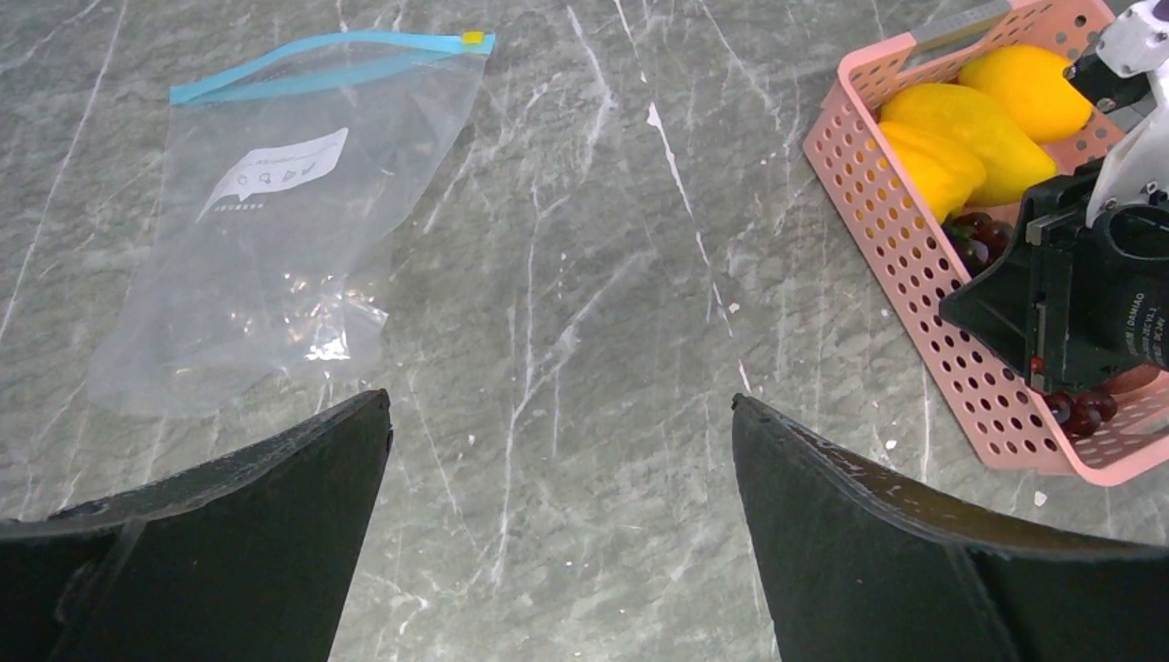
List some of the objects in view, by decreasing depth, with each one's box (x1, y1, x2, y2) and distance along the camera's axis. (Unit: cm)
- yellow fruit: [881, 83, 1057, 207]; 40.1 cm
- yellow fruit: [880, 120, 987, 222]; 38.3 cm
- pink plastic basket: [805, 0, 1169, 485]; 36.5 cm
- clear plastic zip bag: [87, 32, 494, 415]; 35.1 cm

